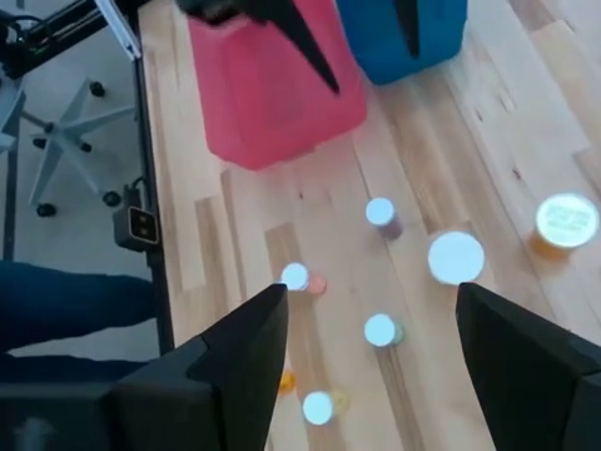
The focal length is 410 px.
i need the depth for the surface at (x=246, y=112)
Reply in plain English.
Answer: I'd say 21.9 inches.
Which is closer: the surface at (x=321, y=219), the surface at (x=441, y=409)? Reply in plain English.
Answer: the surface at (x=441, y=409)
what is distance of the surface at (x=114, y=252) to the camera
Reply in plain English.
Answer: I'd estimate 68.2 inches.
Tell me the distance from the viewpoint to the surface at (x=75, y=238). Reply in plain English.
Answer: 72.6 inches from the camera.
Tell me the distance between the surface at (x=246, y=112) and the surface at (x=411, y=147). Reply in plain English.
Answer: Roughly 9.2 inches in a straight line.
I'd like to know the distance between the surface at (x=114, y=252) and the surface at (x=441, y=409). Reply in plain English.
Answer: 64.6 inches or so.
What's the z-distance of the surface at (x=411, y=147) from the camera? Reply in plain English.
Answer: Looks like 17.5 inches.
